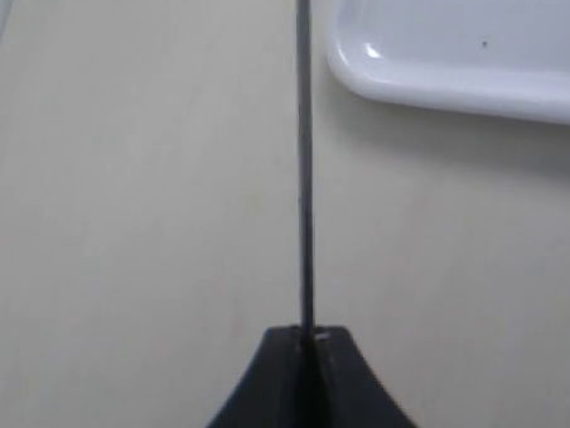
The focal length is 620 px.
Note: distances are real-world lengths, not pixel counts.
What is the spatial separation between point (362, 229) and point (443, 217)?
0.030 meters

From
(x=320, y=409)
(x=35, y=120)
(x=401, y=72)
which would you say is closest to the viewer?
(x=320, y=409)

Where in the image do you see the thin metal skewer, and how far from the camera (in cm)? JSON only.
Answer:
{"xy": [304, 123], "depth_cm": 24.3}

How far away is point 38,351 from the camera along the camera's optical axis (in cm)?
29.8

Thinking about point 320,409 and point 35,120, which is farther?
point 35,120

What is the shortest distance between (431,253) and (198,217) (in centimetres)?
10.4

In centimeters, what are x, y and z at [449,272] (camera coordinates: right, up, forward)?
(5.5, -1.9, 20.5)

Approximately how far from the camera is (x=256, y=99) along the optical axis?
0.263m

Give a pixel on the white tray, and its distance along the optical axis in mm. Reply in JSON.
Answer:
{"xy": [506, 83], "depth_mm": 203}

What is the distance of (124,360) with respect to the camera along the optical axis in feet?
0.886

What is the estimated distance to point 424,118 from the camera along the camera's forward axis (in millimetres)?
221

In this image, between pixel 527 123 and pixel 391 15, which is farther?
pixel 391 15

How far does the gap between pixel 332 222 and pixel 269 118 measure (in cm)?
5.6

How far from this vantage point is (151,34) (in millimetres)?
304

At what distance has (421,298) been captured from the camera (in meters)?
0.208

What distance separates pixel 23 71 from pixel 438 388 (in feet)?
0.916

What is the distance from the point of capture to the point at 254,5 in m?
0.274

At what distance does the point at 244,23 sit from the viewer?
0.903ft

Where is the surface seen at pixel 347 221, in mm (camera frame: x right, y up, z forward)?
(23, -3, 229)
